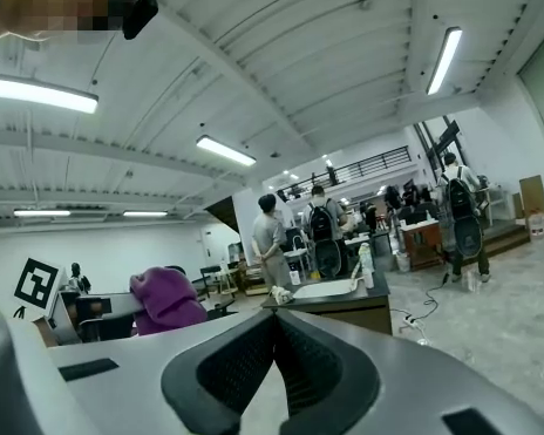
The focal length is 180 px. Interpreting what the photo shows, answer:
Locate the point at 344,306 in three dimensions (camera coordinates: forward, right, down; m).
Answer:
(0.885, 0.402, 0.496)

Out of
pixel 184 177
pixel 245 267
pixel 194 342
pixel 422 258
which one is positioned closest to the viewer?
pixel 194 342

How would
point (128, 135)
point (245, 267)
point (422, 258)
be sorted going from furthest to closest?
point (245, 267)
point (422, 258)
point (128, 135)

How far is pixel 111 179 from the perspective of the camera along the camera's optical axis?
2.673 metres

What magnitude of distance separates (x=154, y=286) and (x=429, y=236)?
3604 mm

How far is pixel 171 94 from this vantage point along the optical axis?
156.2 cm

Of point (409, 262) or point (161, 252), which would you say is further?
point (161, 252)

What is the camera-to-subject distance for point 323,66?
1.662 m

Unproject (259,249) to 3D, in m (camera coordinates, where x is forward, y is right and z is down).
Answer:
(2.123, -0.150, 0.383)

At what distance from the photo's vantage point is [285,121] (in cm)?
233.5

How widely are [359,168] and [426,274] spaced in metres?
3.130

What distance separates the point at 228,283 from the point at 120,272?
117.74 inches

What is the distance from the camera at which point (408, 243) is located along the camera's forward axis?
2634 millimetres

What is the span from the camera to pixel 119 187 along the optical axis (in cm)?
300.8

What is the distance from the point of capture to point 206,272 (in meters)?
4.333

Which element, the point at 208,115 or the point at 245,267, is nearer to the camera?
the point at 208,115

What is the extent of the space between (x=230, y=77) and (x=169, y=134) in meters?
1.297

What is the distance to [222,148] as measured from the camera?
234.2 cm

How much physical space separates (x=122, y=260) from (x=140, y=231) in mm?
973

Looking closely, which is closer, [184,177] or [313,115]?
[313,115]

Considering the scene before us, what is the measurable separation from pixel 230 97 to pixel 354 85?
1.686 meters

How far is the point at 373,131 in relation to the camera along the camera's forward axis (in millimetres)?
3048

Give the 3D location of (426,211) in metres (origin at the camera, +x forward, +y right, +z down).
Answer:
(2.664, 2.834, -0.130)
